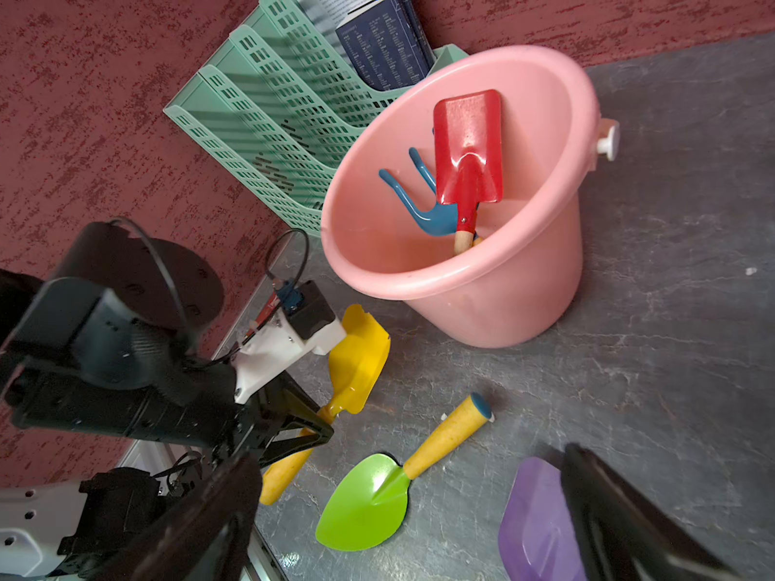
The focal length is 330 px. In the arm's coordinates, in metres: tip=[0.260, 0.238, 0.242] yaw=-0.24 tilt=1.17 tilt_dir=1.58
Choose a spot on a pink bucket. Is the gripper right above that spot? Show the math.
Pink bucket: at (498, 293)
Spot straight below the gripper: (556, 516)
Offset right in the picture ≈ 0.012 m (measured parallel to the ground, though from here the point appears left of the landing spot)
Offset up in the picture ≈ 0.115 m
Picture right, in the arm's axes = (cos(yaw), sin(yaw)) = (cos(-0.24), sin(-0.24)) = (0.971, -0.238)
Picture up, in the arm's axes = (-sin(yaw), cos(yaw)) = (0.238, 0.971)
Move = offset right × picture right + offset up × picture up = 0.012 × (0.971, -0.238) + 0.115 × (0.238, 0.971) = (0.039, 0.109) m
Target = tip + move = (0.260, 0.238) + (0.039, 0.109) = (0.299, 0.347) m
Length of the move = √(0.039² + 0.109²) = 0.116 m
Lined up (within 0.02 m)? 0.116 ≥ 0.02, so no
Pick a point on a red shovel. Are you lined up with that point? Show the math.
Red shovel: at (468, 123)
Spot straight below the gripper: (556, 516)
Offset right in the picture ≈ 0.020 m (measured parallel to the ground, though from here the point appears left of the landing spot)
Offset up in the picture ≈ 0.273 m
Picture right, in the arm's axes = (cos(yaw), sin(yaw)) = (cos(-0.24), sin(-0.24)) = (0.971, -0.238)
Picture up, in the arm's axes = (-sin(yaw), cos(yaw)) = (0.238, 0.971)
Move = offset right × picture right + offset up × picture up = 0.020 × (0.971, -0.238) + 0.273 × (0.238, 0.971) = (0.084, 0.260) m
Target = tip + move = (0.260, 0.238) + (0.084, 0.260) = (0.344, 0.498) m
Length of the move = √(0.084² + 0.260²) = 0.273 m
Lined up (within 0.02 m)? 0.273 ≥ 0.02, so no
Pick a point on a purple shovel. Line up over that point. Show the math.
Purple shovel: at (540, 553)
Spot straight below the gripper: (556, 516)
Offset right in the picture ≈ -0.019 m
Offset up in the picture ≈ -0.021 m
Picture right, in the arm's axes = (cos(yaw), sin(yaw)) = (cos(-0.24), sin(-0.24)) = (0.971, -0.238)
Picture up, in the arm's axes = (-sin(yaw), cos(yaw)) = (0.238, 0.971)
Move = offset right × picture right + offset up × picture up = -0.019 × (0.971, -0.238) + (-0.021) × (0.238, 0.971) = (-0.023, -0.016) m
Target = tip + move = (0.260, 0.238) + (-0.023, -0.016) = (0.237, 0.222) m
Length of the move = √((-0.023)² + (-0.016)²) = 0.028 m
Lined up before moving (within 0.02 m)? 0.028 ≥ 0.02, so no
